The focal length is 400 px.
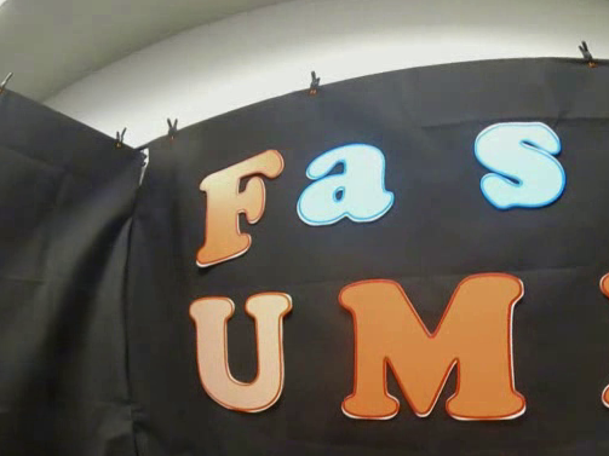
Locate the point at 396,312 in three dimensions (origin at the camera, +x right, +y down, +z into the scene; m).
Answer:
(0.179, 0.188, 0.745)

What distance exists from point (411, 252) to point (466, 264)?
118 millimetres

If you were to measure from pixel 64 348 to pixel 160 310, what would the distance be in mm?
322

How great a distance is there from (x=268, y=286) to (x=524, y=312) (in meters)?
0.57

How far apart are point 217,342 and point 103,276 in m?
0.49

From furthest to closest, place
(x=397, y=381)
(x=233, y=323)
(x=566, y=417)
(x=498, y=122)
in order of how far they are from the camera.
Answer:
(x=233, y=323) > (x=498, y=122) > (x=397, y=381) > (x=566, y=417)

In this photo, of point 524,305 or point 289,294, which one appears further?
point 289,294

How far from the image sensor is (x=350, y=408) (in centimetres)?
71.2

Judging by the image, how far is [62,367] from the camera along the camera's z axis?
0.90 m

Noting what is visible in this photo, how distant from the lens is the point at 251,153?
3.743 ft

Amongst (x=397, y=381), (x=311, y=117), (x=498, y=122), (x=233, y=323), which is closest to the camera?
(x=397, y=381)

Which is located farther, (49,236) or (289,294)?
(49,236)

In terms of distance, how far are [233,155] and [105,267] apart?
1.829ft

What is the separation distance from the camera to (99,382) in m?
0.97

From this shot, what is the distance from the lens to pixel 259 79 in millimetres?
1406

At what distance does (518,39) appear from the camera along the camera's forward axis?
99.8cm

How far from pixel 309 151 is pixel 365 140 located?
0.15 metres

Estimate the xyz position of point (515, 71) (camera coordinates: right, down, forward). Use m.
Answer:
(0.495, -0.491, 0.844)

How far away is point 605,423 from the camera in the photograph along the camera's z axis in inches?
18.41

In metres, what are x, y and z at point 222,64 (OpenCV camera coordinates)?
(-0.391, -0.854, 1.629)

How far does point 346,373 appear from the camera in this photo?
0.75 meters

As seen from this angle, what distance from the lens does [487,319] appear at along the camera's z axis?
25.69 inches

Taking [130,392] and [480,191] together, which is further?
[130,392]
